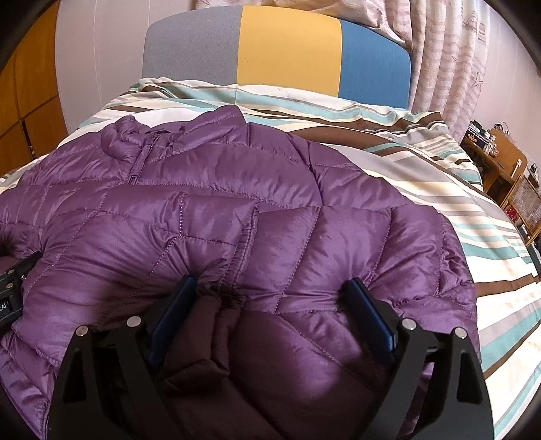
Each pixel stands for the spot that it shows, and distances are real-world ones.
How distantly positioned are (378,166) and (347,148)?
0.045 m

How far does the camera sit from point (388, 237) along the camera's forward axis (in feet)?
0.392

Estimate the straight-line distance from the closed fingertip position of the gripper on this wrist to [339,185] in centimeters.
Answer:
8.7

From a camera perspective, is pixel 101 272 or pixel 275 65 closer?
pixel 101 272

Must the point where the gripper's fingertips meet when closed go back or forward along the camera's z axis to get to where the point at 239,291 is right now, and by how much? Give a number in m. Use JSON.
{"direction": "back", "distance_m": 0.028}

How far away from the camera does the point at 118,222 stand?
115 millimetres

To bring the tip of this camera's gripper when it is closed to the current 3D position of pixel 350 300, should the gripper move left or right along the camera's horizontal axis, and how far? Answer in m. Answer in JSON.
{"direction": "right", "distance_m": 0.039}

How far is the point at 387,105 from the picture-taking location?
0.689 meters

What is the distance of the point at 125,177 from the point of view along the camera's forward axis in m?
0.146

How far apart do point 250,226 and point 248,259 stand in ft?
0.069

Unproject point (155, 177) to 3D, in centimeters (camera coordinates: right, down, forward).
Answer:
(-9.3, -3.9, 14.6)

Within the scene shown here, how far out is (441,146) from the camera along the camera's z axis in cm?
51.7

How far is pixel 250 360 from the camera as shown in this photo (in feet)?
0.241

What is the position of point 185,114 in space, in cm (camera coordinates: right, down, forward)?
(-16.0, -20.7, 32.7)

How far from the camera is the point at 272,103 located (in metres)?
0.594

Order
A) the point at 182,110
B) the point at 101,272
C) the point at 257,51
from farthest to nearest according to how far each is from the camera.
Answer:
the point at 257,51, the point at 182,110, the point at 101,272

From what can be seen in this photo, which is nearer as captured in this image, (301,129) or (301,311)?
(301,311)

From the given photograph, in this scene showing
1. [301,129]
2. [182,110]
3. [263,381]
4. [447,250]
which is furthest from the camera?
[182,110]

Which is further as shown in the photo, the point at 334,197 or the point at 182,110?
the point at 182,110

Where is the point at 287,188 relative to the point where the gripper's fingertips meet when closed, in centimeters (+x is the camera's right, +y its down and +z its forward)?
(1.0, -6.3, 1.5)

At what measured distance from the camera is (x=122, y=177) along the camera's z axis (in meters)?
0.145

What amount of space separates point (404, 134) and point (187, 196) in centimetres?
76.4

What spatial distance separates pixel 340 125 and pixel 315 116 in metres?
0.088

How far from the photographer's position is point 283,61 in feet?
1.869

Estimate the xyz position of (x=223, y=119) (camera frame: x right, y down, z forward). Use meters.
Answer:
(-0.050, -0.111, 0.194)

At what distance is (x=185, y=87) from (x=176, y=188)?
62.9cm

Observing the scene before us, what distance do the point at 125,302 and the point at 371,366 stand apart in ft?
0.427
